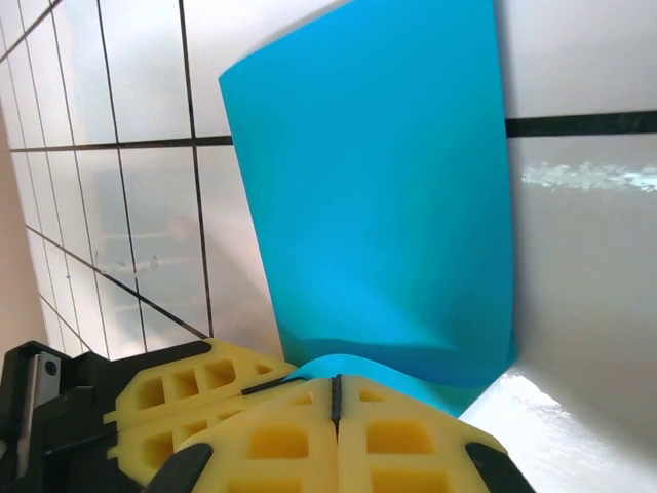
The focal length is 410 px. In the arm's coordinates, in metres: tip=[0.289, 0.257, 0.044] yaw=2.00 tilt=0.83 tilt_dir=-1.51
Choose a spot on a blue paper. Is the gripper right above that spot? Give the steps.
Blue paper: pixel (365, 118)
Spot straight below the gripper: (417, 355)
Offset right in the image ≈ -0.017 m
Offset up in the image ≈ 0.066 m
Image right, in the arm's axes = (cos(yaw), sin(yaw)) = (cos(2.00), sin(2.00)) = (-0.416, 0.909)
Image up, in the arm's axes = (-sin(yaw), cos(yaw)) = (-0.909, -0.416)
Move = offset right × image right + offset up × image up = -0.017 × (-0.416, 0.909) + 0.066 × (-0.909, -0.416) = (-0.053, -0.043) m
New position = tip + move = (0.289, 0.257) + (-0.053, -0.043) = (0.236, 0.214) m
Distance to move = √((-0.053)² + (-0.043)²) = 0.068 m
Lined up (within 0.02 m)? 0.068 ≥ 0.02, so no
